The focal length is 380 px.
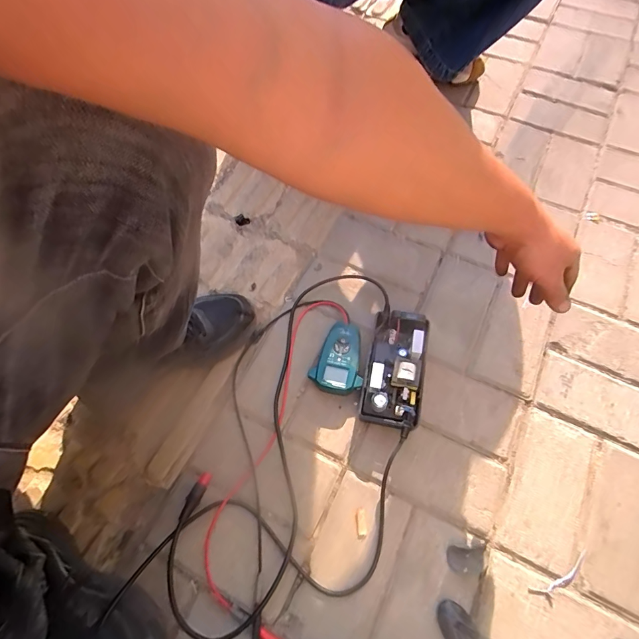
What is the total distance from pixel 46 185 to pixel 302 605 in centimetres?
49.4

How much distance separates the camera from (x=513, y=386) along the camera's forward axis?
56.0 cm

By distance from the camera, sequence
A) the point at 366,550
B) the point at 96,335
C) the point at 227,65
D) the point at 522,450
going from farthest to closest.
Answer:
the point at 522,450, the point at 366,550, the point at 96,335, the point at 227,65

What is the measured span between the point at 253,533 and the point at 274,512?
0.116 feet

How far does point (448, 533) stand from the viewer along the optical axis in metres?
0.48

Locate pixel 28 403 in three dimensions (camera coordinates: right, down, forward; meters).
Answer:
(-0.232, 0.067, 0.305)

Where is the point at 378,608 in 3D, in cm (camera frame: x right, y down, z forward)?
(6.9, 34.0, 45.1)

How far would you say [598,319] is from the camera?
601 millimetres

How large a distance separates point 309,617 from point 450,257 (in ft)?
1.82

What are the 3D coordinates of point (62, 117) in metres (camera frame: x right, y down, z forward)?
(-0.117, -0.092, 0.175)

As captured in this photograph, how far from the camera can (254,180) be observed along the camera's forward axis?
0.76 metres

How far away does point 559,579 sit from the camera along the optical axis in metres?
0.46

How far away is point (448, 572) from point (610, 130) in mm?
855

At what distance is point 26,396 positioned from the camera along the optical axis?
0.977 ft

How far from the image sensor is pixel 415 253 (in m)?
0.67

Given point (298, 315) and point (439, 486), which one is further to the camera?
point (298, 315)

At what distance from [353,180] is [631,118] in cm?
87.7

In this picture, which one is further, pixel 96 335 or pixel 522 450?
pixel 522 450

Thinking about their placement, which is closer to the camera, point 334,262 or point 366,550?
point 366,550

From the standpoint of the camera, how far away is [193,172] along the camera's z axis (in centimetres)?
23.6

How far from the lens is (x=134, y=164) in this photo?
0.20 m

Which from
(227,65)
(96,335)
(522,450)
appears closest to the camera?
(227,65)

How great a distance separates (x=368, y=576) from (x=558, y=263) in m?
0.41
